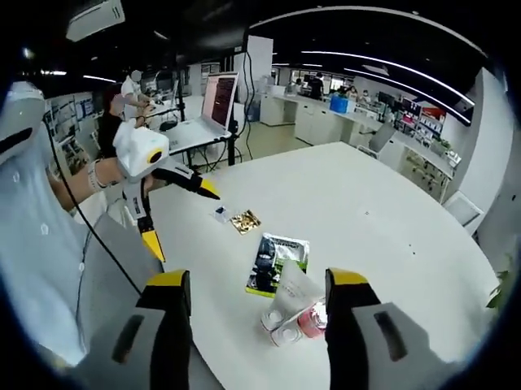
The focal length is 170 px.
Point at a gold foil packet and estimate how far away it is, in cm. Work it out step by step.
Pixel: (245, 221)
Edges: (235, 227), (255, 216)
Size in the image = √((255 − 235)² + (227 − 216)²) = 23 px
Physical size ≈ 6.4 cm
Depth = focal length × physical size / size in the image = 170 × 6.4 / 23 = 47.3 cm
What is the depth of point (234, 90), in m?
0.510
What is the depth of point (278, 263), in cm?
35.5
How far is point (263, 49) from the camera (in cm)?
310.6
